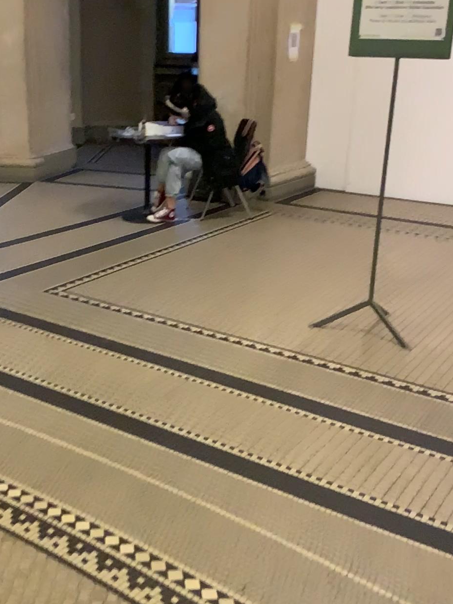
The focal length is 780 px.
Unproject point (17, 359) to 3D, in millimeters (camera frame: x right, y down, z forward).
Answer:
(-999, 276, 3690)

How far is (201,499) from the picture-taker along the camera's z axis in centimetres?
268

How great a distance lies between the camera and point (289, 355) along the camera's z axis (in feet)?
12.8

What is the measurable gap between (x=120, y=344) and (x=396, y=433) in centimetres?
145

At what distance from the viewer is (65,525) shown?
2490 millimetres

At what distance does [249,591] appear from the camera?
88.7 inches

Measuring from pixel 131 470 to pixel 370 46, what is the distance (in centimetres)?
239

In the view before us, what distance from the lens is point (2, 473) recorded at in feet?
9.04

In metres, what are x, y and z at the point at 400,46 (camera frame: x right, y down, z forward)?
(0.84, -1.23, 3.80)

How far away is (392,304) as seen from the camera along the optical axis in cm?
471

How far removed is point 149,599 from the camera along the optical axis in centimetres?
219

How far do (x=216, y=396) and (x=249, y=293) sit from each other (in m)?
1.40

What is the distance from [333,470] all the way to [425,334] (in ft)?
5.17

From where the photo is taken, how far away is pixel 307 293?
15.8 ft

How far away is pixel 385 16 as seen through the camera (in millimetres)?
3798

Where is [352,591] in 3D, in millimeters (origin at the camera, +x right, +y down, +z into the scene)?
(356, 824, 2281)
